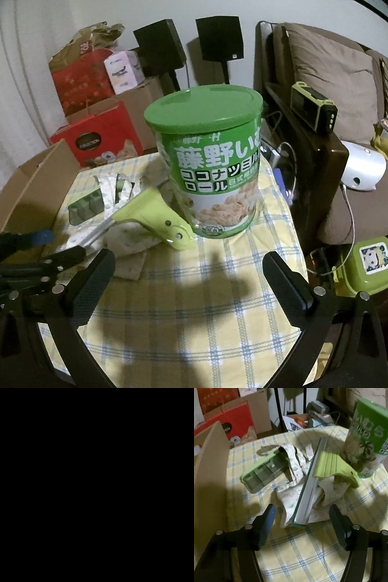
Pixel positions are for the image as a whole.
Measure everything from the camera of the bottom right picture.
Question: camera distance: the spot at pixel (322, 398) less than the green handle near (330, 466)? Reply YES or NO.
Answer: NO

Question: I'm checking: the crumpled white patterned cloth near (330, 491) further than 10 centimetres from the camera? Reply YES or NO.
Answer: YES

Question: Give the 3D distance separating the spot at pixel (322, 398) and the green handle near (330, 466). A rough figure will do. Write numbers in words.
Answer: Ninety-four centimetres

Question: Q: distance between the crumpled white patterned cloth near (330, 491) and the spot at pixel (375, 536)? A rough figure will do. Write numbers in words.
Answer: Ten centimetres

